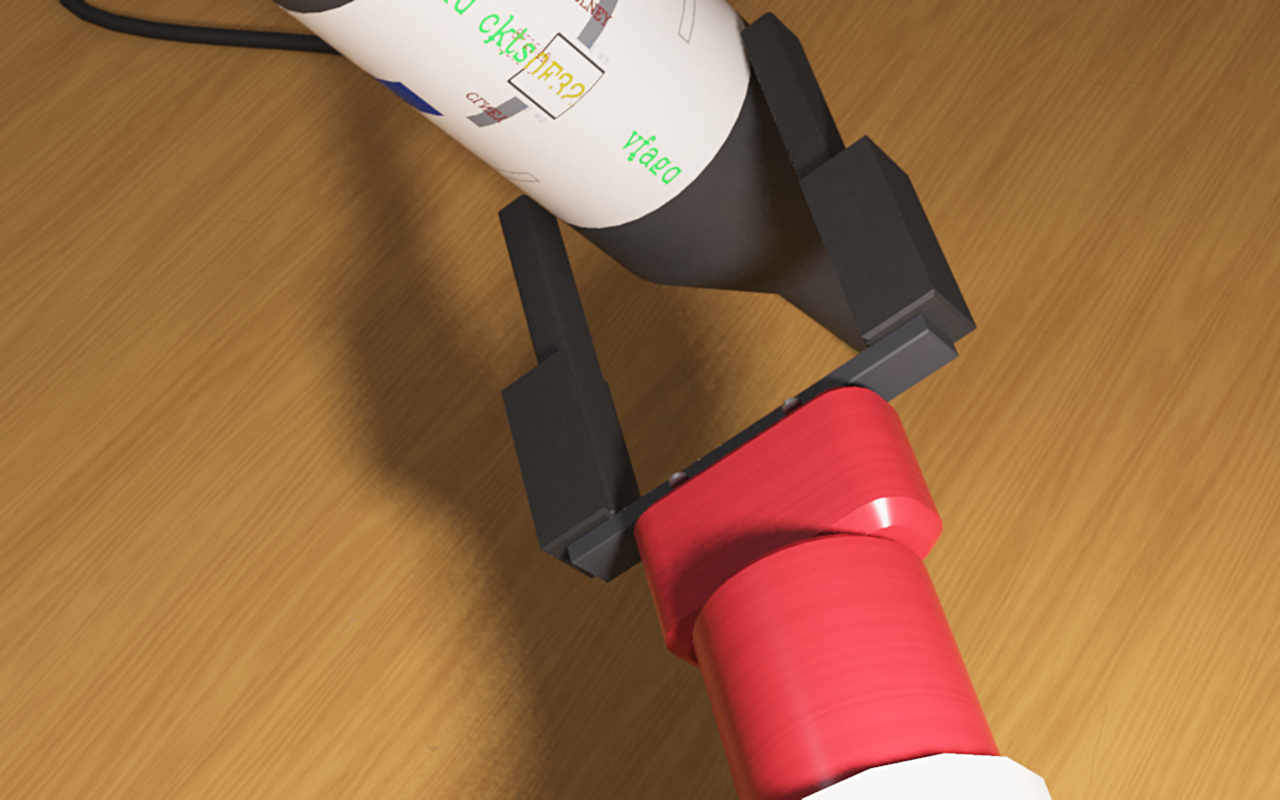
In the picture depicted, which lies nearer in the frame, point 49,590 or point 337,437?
point 49,590

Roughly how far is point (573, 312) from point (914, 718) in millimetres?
182

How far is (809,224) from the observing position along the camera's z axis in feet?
1.964

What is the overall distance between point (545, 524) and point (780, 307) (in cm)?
22.0

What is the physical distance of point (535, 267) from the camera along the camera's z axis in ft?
1.874

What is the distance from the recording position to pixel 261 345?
2.313 ft

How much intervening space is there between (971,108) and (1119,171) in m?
0.061

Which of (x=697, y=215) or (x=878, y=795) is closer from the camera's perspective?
(x=878, y=795)

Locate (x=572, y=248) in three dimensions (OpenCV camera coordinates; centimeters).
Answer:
(-2.4, -5.4, 73.9)

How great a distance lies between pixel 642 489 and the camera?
0.668 meters

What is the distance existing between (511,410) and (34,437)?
206 mm

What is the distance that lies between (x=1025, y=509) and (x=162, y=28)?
0.379 m

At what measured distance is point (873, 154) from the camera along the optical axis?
20.06 inches

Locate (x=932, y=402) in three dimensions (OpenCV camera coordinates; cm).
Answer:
(9.7, 0.1, 69.5)

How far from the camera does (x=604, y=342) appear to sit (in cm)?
70.9

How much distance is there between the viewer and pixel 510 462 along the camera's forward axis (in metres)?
0.674

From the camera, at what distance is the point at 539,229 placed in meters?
0.581

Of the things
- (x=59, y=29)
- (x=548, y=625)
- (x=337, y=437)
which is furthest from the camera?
(x=59, y=29)

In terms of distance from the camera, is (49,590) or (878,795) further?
(49,590)

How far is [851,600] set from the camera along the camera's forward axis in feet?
1.459

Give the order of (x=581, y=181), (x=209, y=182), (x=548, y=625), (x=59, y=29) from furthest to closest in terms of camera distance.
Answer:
(x=59, y=29) > (x=209, y=182) > (x=548, y=625) > (x=581, y=181)

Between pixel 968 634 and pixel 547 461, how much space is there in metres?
0.169

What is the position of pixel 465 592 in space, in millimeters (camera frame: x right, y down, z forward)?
(-53, 59, 640)
